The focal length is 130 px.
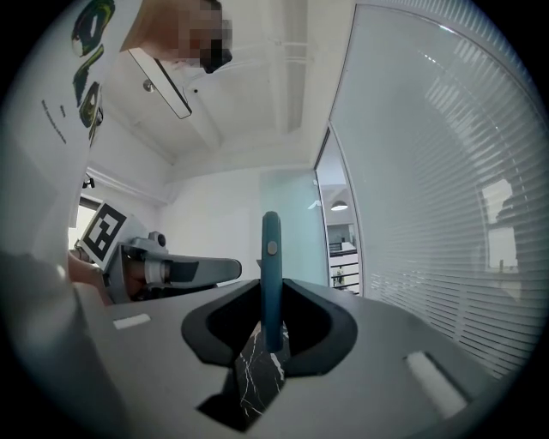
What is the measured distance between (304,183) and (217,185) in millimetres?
1484

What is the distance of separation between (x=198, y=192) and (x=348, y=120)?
2.417m

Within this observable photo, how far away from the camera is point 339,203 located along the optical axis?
3.842 meters

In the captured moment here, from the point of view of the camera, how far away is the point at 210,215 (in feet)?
6.614

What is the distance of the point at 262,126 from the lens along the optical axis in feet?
7.676

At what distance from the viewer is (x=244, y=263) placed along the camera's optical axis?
5.918ft

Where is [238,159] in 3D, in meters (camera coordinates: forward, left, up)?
(2.299, 0.689, 1.080)

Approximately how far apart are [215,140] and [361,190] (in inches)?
106.94

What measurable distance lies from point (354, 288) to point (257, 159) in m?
2.965

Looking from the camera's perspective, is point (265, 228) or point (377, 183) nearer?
point (265, 228)

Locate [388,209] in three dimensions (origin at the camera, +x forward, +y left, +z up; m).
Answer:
(0.574, -0.620, 0.032)

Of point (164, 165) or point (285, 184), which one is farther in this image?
point (164, 165)

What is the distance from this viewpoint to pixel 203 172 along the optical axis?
227.3 cm

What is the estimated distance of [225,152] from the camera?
7.773 ft

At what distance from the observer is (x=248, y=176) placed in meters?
2.113

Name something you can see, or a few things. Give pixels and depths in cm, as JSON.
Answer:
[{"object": "knife", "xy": [270, 249], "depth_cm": 9.7}]

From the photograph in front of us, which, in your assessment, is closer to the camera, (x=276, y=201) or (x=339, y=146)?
(x=339, y=146)

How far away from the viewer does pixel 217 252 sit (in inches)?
73.76
